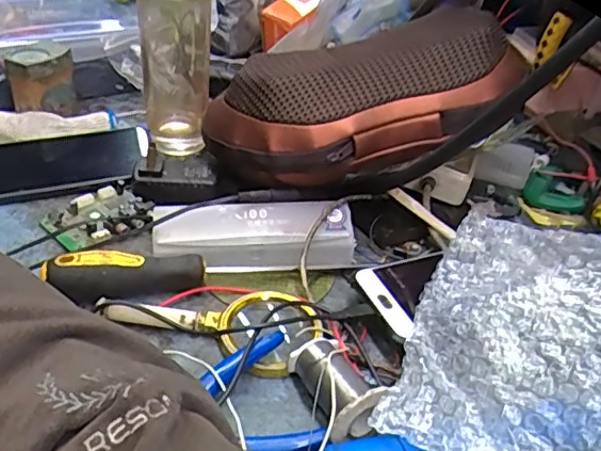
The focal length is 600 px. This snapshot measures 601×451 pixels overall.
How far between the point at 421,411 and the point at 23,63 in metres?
0.473

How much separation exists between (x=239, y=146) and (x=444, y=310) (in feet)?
0.724

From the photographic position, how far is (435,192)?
543mm

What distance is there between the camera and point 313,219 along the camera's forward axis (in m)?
0.483

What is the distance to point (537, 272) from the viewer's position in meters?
0.351

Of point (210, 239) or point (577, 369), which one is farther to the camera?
point (210, 239)

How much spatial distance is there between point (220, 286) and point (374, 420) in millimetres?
172

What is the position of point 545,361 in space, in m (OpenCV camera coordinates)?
(0.129, 0.072, 0.314)

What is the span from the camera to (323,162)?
0.466 meters

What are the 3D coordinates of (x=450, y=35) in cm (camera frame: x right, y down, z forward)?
(10.6, -13.4, 42.5)

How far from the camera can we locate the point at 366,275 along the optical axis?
448 millimetres

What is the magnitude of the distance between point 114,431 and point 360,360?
0.211 meters

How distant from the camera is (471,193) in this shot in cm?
58.1

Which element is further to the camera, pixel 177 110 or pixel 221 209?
pixel 177 110

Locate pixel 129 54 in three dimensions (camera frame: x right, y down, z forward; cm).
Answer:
(-18.4, -18.4, 65.6)

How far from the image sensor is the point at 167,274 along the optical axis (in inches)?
17.30

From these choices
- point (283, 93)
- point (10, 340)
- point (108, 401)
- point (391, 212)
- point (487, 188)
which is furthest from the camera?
point (487, 188)

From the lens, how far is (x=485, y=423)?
32.0 centimetres

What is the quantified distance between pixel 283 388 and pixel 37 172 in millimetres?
411

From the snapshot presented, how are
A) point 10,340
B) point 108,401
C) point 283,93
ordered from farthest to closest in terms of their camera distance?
point 283,93
point 10,340
point 108,401

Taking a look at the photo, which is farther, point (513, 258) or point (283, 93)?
point (283, 93)

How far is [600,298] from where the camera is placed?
322 millimetres

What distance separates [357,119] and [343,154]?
0.093 feet
